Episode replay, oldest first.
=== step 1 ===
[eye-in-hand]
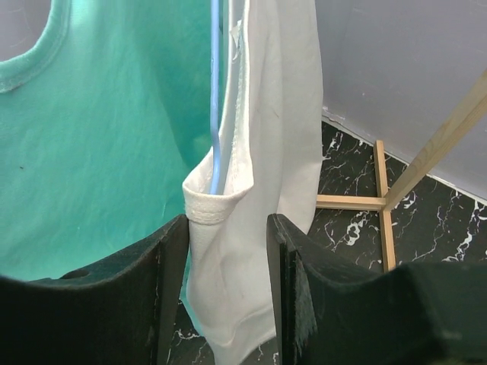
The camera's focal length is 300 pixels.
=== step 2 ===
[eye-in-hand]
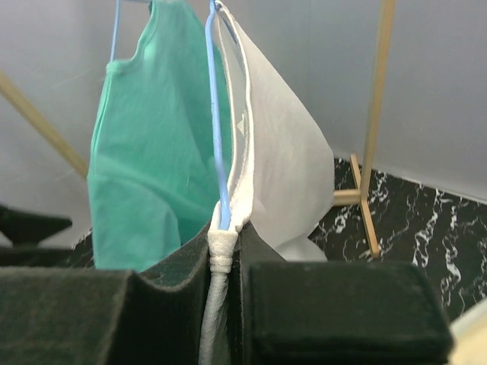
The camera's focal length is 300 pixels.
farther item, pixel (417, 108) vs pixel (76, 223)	Pixel (76, 223).
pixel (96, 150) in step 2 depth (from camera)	12 inches.
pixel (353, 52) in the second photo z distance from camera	23 inches.
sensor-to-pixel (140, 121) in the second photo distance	15 inches.
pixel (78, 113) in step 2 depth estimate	28 inches.
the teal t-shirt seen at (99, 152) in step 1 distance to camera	9 inches.
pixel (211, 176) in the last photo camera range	23 inches.
